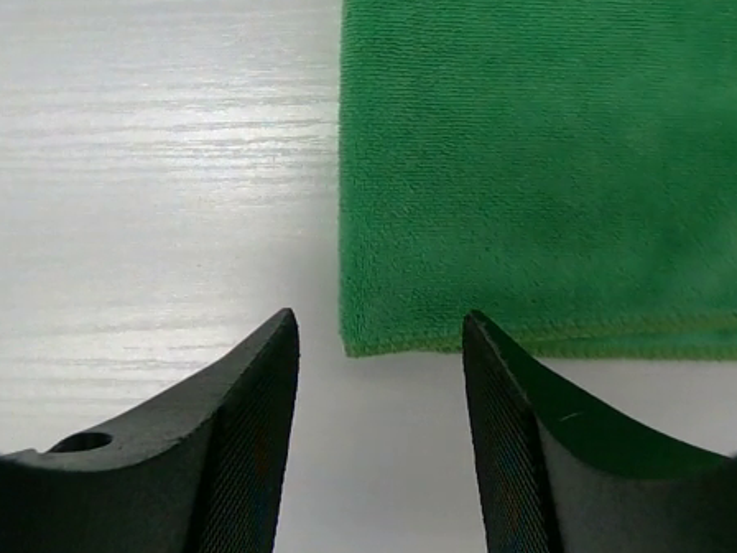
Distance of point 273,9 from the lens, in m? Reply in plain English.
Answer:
The z-distance from the camera to point 273,9 is 0.183m.
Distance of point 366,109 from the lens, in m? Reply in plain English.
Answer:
The z-distance from the camera to point 366,109 is 0.179m.
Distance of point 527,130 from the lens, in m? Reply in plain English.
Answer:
The z-distance from the camera to point 527,130 is 0.181m.
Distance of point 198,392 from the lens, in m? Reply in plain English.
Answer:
The z-distance from the camera to point 198,392 is 0.095m.
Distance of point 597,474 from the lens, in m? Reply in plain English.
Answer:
The z-distance from the camera to point 597,474 is 0.056m.
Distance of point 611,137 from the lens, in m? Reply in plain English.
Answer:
The z-distance from the camera to point 611,137 is 0.182m.
